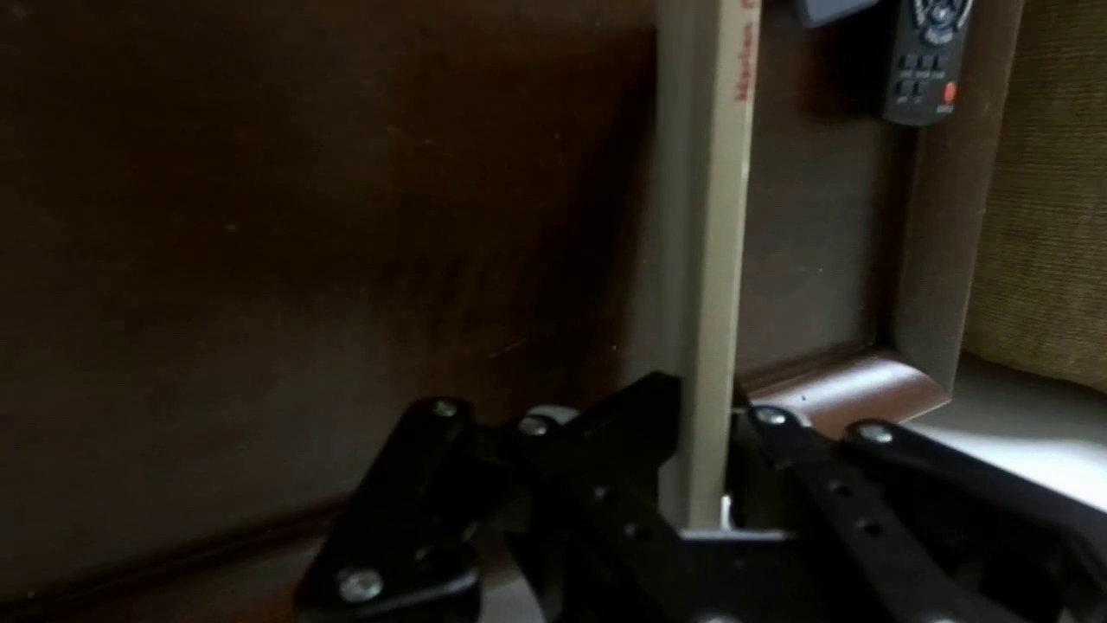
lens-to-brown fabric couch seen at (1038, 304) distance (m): 0.469
